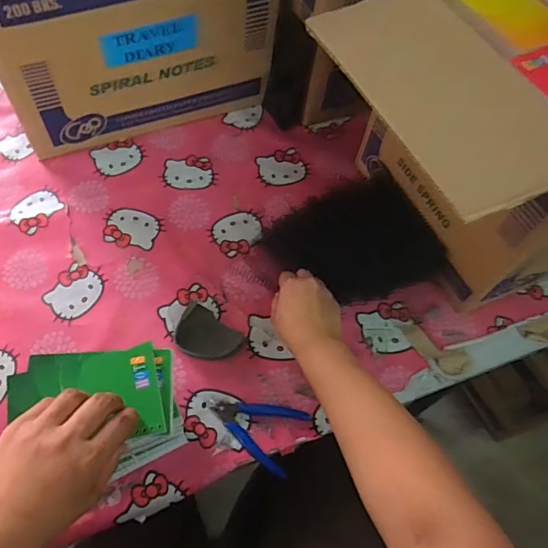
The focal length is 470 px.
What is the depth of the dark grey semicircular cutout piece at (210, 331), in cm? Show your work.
Edges: (185, 307), (242, 348)
True size across the line of sight ~ 9.3 cm
Size in the image = sqrt((242 - 185)**2 + (348 - 307)**2) = 70 px
Depth = focal length * true size / size in the image = 470 * 9.3 / 70 = 62.4 cm
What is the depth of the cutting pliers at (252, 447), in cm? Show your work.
Edges: (211, 407), (284, 477)
True size across the line of sight ~ 12.6 cm
Size in the image = sqrt((284 - 211)**2 + (477 - 407)**2) = 101 px
Depth = focal length * true size / size in the image = 470 * 12.6 / 101 = 58.6 cm
